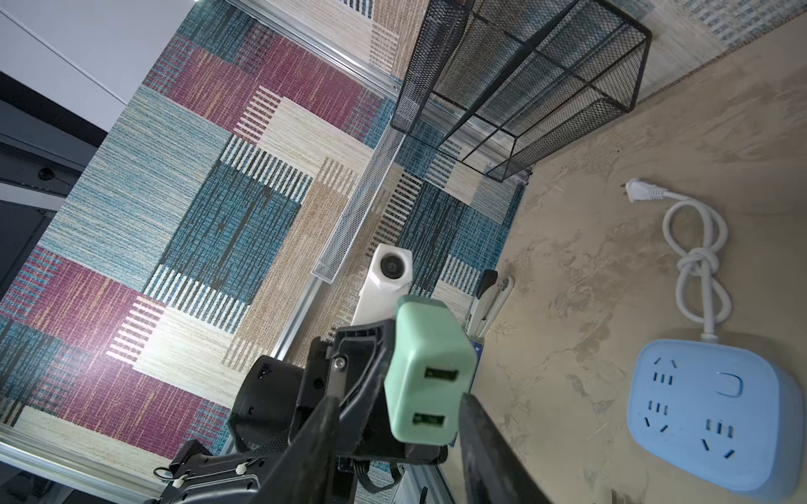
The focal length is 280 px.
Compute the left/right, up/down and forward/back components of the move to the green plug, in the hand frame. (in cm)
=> 1.3 cm right, 0.7 cm up and 1.1 cm forward, gripper frame.
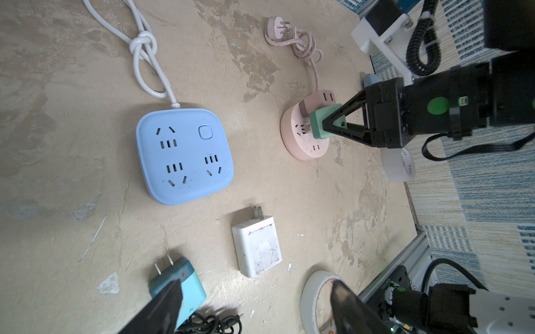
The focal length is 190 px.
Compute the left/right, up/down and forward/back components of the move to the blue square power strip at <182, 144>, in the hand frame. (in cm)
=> 8.0 cm left, 1.0 cm up and 13.4 cm forward, gripper frame.
